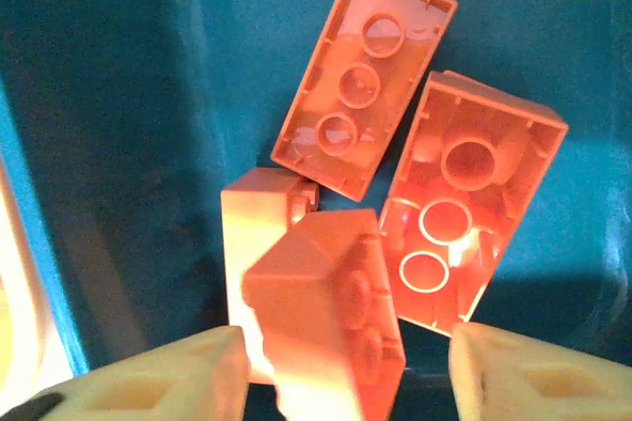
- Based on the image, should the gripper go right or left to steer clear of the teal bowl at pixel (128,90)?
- right
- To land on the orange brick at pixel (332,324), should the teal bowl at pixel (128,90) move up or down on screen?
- down
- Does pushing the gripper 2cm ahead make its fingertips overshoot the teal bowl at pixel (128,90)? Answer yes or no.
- no
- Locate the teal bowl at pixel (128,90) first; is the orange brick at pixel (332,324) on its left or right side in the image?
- right
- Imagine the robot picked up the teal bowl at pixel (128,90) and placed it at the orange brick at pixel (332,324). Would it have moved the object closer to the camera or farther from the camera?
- closer
